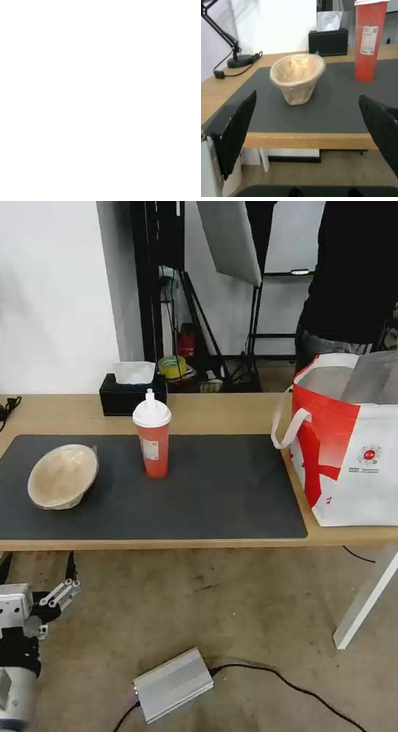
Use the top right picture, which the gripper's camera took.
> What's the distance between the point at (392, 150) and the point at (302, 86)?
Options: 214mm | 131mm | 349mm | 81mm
214mm
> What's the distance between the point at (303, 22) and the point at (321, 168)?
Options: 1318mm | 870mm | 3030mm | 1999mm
870mm
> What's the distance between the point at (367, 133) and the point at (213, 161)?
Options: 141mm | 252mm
252mm
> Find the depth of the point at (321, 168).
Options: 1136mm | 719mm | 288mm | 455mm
1136mm
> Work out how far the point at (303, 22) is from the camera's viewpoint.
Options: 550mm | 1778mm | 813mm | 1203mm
813mm
